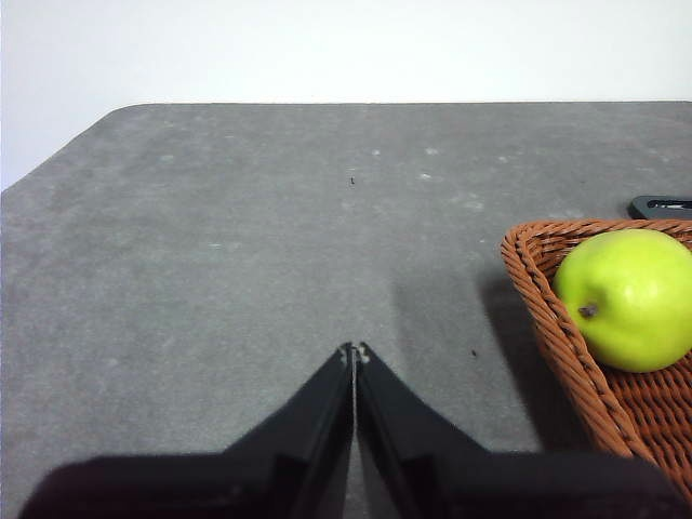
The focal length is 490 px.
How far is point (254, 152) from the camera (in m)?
0.57
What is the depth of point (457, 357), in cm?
29.6
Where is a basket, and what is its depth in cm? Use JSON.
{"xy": [656, 402], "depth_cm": 24.9}
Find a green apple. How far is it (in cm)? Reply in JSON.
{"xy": [623, 283], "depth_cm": 23.1}
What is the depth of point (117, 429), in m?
0.25
